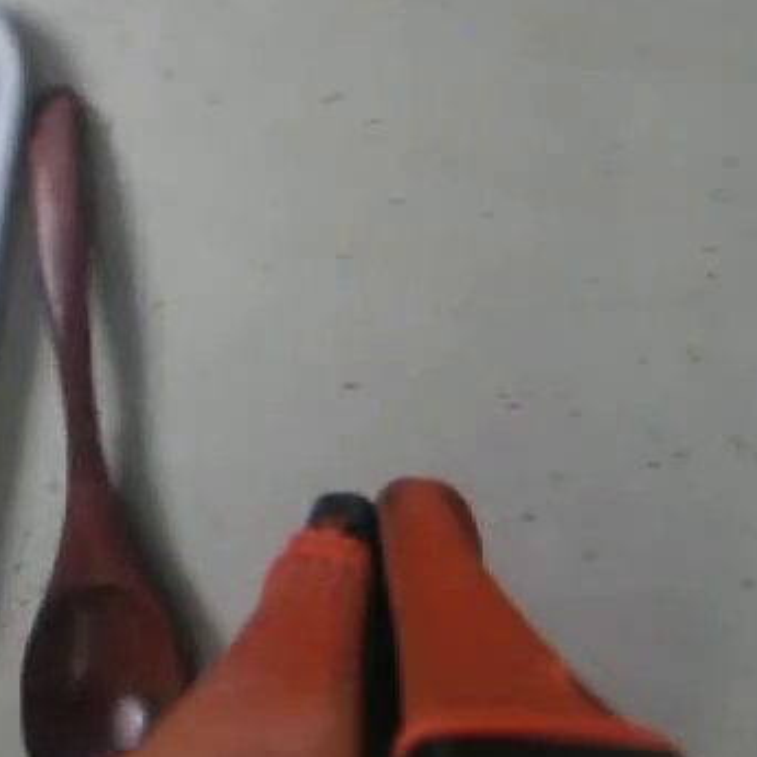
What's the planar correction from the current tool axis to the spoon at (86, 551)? Left by 6.6 centimetres, then down by 7.5 centimetres
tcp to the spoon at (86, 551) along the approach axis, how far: Around 11.6 centimetres
